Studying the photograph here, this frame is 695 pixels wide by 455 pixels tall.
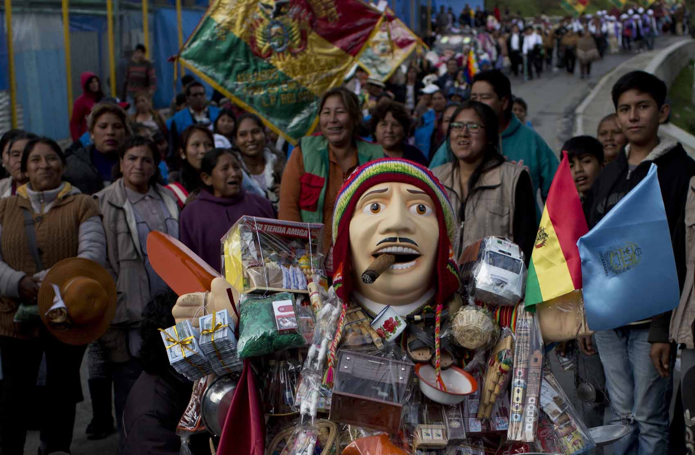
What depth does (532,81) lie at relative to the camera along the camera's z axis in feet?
91.0

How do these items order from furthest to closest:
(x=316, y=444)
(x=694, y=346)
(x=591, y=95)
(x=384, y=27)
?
(x=591, y=95)
(x=384, y=27)
(x=694, y=346)
(x=316, y=444)

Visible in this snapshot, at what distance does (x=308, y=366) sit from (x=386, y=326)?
1.07ft

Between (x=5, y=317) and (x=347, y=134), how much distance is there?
231 centimetres

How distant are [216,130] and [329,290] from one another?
214 inches

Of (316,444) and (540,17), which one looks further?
(540,17)

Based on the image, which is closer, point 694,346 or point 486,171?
point 694,346

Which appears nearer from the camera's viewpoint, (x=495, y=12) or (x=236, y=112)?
(x=236, y=112)

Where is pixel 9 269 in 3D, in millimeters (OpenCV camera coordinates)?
(-1955, 243, 4711)

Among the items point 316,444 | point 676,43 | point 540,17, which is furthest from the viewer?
point 540,17

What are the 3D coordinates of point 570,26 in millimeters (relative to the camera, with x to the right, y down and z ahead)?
(9002, -8134, 32969)

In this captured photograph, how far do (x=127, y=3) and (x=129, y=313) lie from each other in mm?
10880

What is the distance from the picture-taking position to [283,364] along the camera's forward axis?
318cm

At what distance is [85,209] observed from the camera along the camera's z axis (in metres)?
4.95

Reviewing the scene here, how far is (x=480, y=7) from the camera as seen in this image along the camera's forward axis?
3988 centimetres

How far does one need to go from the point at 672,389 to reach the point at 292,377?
2238 mm

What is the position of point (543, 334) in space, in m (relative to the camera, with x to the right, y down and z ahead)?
(0.74, 0.40, 3.08)

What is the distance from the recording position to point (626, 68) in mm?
28328

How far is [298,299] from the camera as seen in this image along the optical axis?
10.8 ft

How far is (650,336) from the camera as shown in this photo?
3.90 metres

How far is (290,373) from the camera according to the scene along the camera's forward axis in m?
3.18

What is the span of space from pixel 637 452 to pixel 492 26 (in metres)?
32.8

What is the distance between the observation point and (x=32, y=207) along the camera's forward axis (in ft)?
16.0
